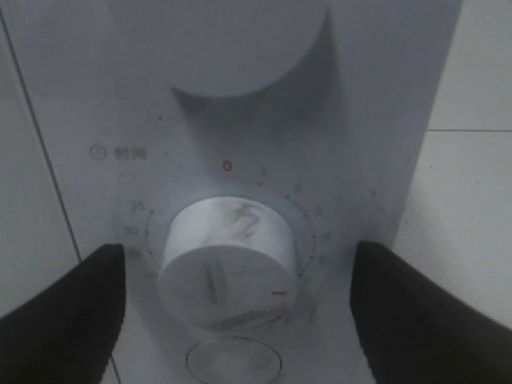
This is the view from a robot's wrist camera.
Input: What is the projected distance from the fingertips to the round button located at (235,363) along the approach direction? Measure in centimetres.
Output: ~2.0 cm.
